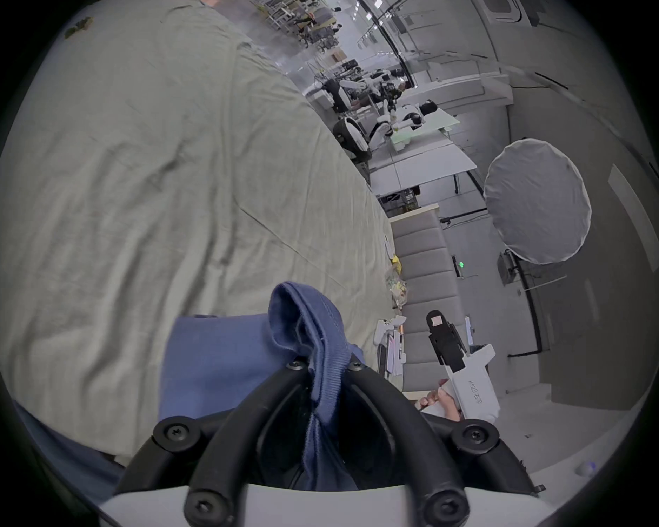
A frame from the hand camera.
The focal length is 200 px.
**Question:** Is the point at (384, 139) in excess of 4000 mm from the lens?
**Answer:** no

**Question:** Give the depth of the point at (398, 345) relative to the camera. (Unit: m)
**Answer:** From the viewpoint of this photo, the point at (398, 345) is 0.88 m away.

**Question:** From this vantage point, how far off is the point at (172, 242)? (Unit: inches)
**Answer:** The distance between the lens and the point at (172, 242) is 8 in.

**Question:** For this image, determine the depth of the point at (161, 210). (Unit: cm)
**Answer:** The camera sees the point at (161, 210) at a depth of 18 cm.

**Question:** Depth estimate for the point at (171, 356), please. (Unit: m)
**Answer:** Looking through the camera, the point at (171, 356) is about 0.15 m away.

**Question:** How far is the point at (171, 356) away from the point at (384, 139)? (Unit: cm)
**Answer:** The 3D distance between the point at (171, 356) and the point at (384, 139) comes to 333 cm.

